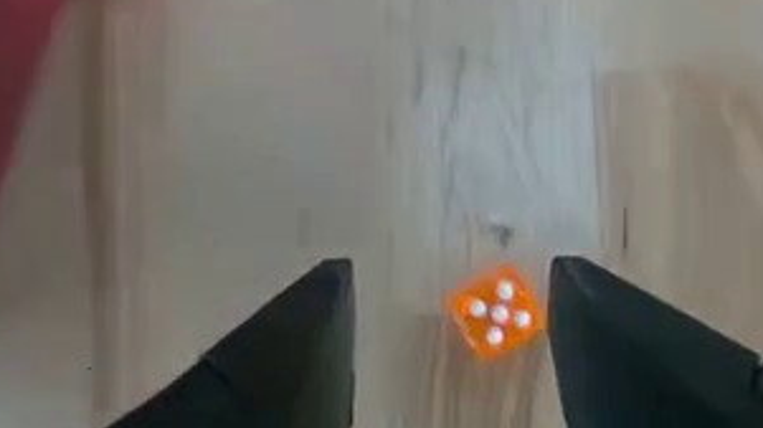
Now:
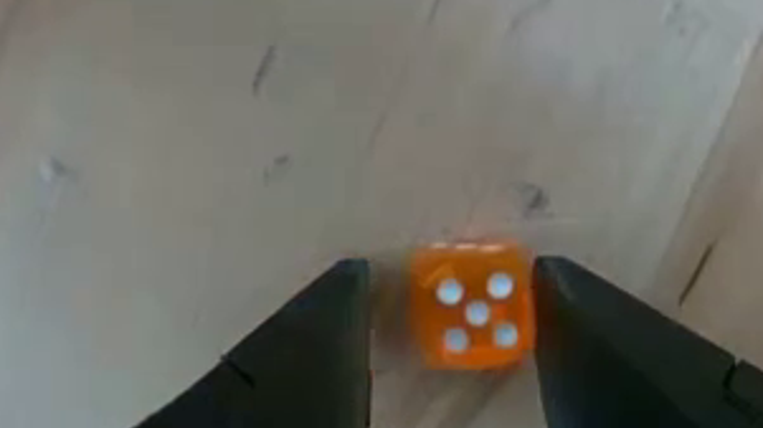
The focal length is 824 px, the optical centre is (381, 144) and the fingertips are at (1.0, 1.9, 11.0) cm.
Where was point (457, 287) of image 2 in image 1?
[481, 303]
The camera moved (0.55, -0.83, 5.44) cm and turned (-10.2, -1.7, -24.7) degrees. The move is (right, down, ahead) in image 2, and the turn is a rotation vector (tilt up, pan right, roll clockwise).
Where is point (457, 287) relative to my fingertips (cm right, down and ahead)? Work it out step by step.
In image 1: (481, 303)
Lens distortion: small
Without the rotation = (481, 303) rotated by (10.2, 1.7, 24.7) degrees = (459, 191)
Parallax in y = 191 - 287 = -96 px
Pixels from centre = 191 - 144 = 47 px
Depth = (focal length * move down - pixels from centre * move ahead) / parallax = (824 * (-0.83) - 47 * 5.44) / (-96) = (-683.92 - 255.68) / (-96) = -939.6 / (-96) = 9.8 cm
Right of the camera = (x - centre x) * depth / focal length = (457 - 381) * 9.8 / 824 = 0.9 cm
Down from the camera = (y - centre y) * depth / focal length = (287 - 144) * 9.8 / 824 = 1.7 cm
Offset = (right, down, depth) - fingertips = (0.9, 1.7, 9.8) - (1.0, 1.9, 11.0) = (-0.1, -0.2, -1.2) cm
Between the fingers? yes
